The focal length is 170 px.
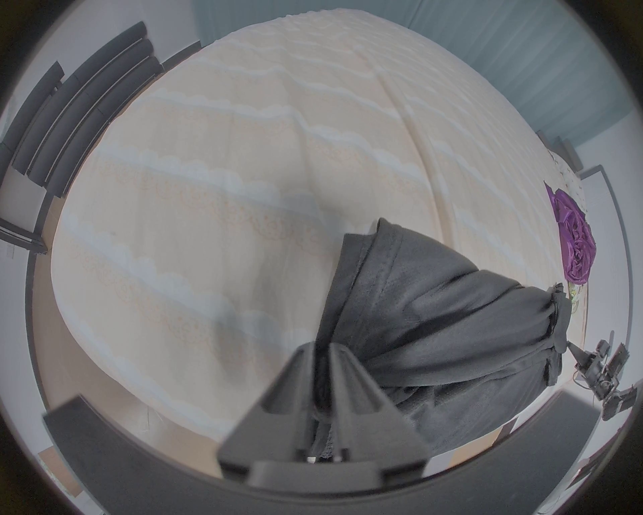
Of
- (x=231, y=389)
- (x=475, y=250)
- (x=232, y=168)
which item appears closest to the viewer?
(x=231, y=389)

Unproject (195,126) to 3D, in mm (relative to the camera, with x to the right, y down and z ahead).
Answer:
(-107, -113, 107)

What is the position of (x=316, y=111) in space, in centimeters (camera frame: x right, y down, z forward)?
(-0.3, -13.2, 12.8)

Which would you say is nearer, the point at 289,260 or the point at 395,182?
the point at 289,260

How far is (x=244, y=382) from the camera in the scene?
8.4 centimetres

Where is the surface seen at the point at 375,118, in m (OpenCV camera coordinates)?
(0.054, -0.136, 0.137)

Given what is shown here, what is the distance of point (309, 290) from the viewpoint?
0.100 meters

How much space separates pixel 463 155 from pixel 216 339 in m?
0.296

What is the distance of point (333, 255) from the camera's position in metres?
0.105

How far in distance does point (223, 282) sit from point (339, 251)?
7.2 cm

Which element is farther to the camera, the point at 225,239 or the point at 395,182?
the point at 395,182

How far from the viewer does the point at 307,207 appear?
0.108m

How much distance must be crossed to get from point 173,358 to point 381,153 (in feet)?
0.694

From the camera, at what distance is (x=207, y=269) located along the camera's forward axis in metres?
0.092

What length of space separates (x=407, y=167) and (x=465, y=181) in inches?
3.21

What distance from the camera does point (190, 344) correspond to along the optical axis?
3.23 inches

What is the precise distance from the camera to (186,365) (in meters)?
0.079

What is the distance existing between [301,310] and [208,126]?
163 mm

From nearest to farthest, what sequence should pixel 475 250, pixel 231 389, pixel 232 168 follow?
pixel 231 389, pixel 232 168, pixel 475 250

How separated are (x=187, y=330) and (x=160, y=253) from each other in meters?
0.052

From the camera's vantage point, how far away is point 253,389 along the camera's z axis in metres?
0.084

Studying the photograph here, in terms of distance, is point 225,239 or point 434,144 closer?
point 225,239

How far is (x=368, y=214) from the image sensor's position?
4.51 inches
